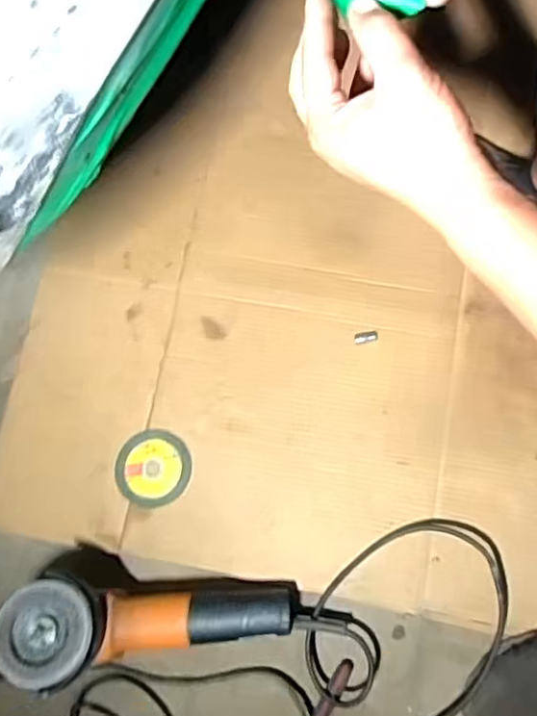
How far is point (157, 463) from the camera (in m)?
0.73
